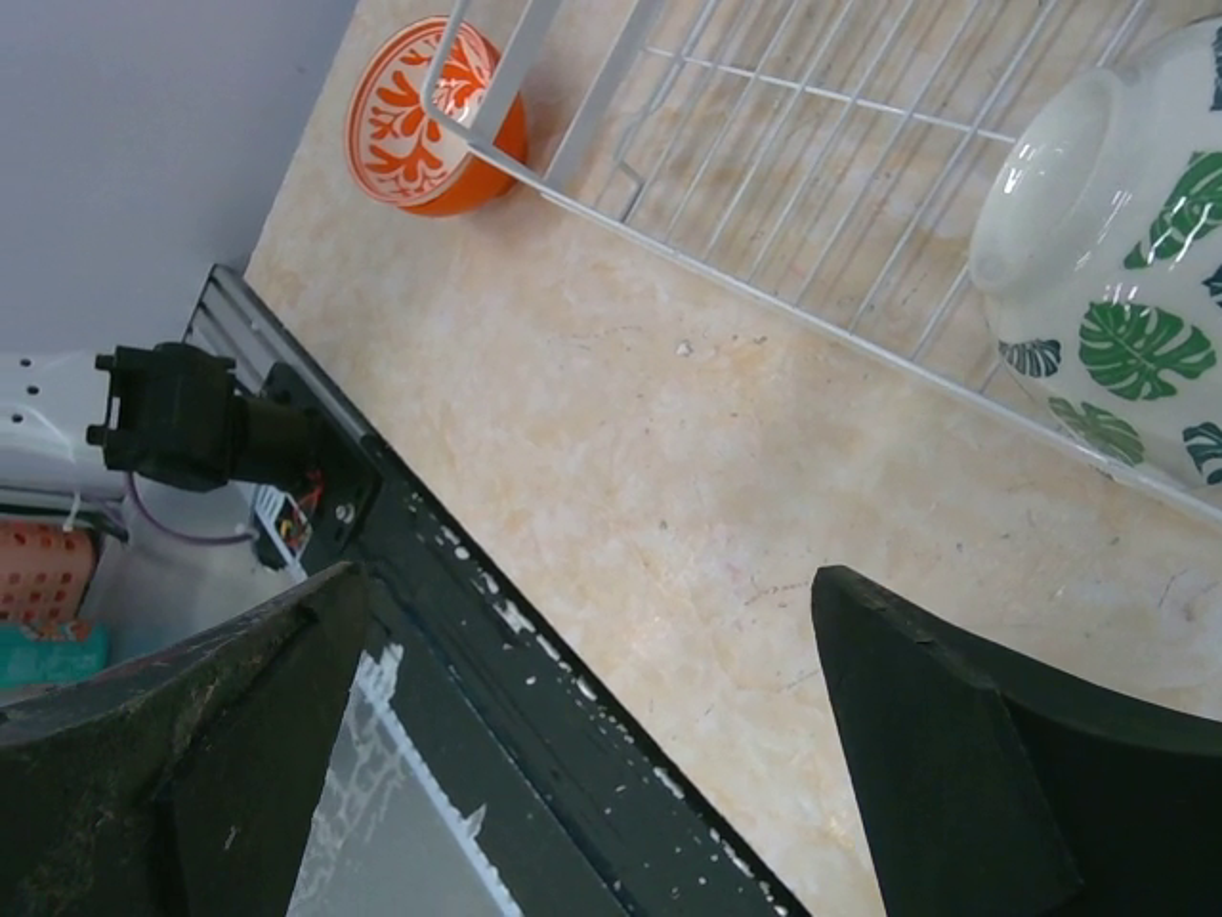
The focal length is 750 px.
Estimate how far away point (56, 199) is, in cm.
65.8
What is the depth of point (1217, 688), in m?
0.235
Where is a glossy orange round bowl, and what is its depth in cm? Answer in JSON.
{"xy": [409, 163], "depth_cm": 49.1}
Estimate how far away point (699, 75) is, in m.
0.405
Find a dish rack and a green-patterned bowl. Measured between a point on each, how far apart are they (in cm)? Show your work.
Dish rack: at (804, 151), depth ~ 35.7 cm
Green-patterned bowl: at (1096, 247), depth ~ 15.8 cm
Offset in the image plane ~ 10.4 cm
Depth offset = 35.7 - 15.8 = 19.9 cm
Total distance = sqrt(offset in the image plane**2 + depth offset**2) = sqrt(10.4**2 + 19.9**2) = 22.5 cm
